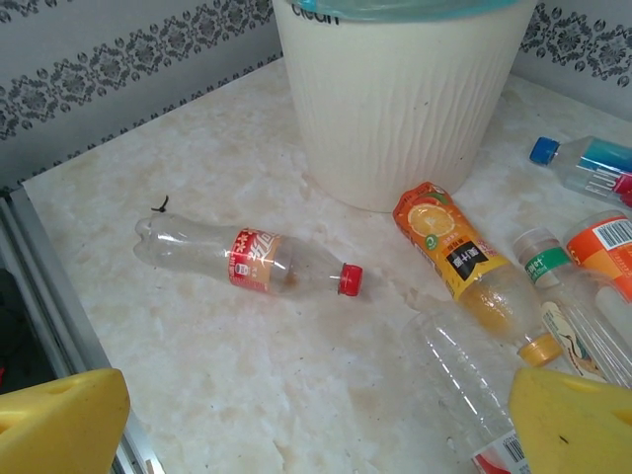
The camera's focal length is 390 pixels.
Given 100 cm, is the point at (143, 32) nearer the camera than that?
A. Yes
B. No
A
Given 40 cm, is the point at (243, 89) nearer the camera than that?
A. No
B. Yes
A
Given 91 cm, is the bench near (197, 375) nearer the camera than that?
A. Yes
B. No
A
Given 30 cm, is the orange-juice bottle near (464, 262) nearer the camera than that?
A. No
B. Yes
A
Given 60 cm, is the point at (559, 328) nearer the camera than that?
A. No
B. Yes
B
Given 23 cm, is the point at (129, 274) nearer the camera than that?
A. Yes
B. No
B
